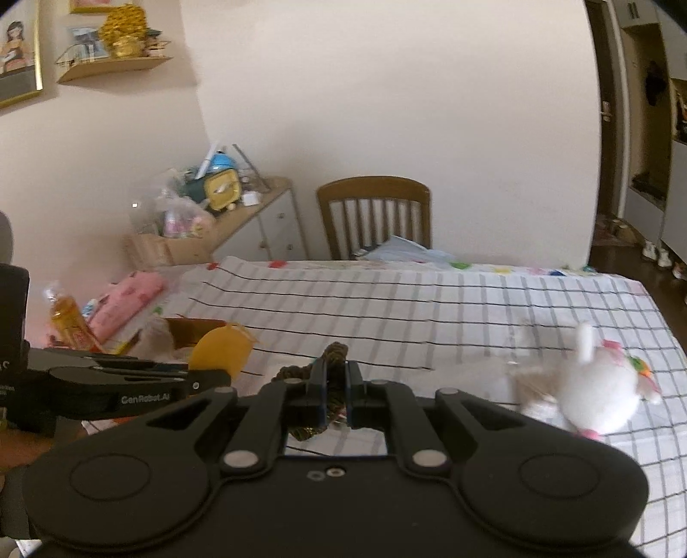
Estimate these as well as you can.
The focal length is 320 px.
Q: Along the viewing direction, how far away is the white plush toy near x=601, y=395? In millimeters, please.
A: about 220 mm
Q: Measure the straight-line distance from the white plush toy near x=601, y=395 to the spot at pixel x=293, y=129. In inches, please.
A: about 50.3 in
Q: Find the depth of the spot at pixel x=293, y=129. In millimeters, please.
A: about 1155 mm
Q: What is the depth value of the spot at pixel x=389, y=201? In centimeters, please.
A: about 115.6 cm
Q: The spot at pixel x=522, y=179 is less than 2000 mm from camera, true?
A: yep
